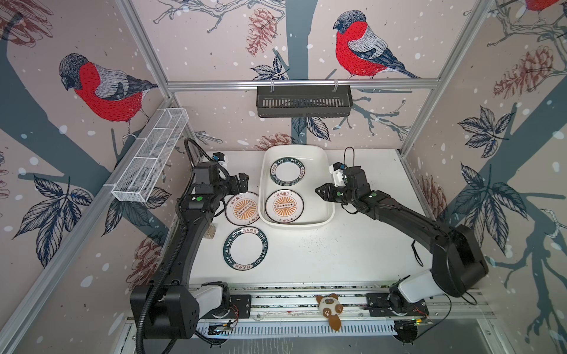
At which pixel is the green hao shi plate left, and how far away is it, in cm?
(245, 248), 87.6 cm
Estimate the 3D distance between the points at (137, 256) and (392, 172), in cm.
120.5
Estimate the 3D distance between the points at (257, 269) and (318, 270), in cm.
23.5
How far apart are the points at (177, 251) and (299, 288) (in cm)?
53.1
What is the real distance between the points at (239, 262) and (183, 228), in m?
0.42
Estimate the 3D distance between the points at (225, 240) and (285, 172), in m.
0.44
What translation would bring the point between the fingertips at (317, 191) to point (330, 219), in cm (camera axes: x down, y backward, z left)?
11.5, -1.0, -5.4
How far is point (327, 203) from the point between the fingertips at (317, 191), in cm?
15.4
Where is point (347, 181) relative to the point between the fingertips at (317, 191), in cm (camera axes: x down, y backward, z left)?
-4.6, 16.9, -7.5
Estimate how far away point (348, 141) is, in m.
1.23
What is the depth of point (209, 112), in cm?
107.9
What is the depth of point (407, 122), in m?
1.13
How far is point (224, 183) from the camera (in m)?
0.69
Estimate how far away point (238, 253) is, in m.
0.86
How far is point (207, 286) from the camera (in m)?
0.64
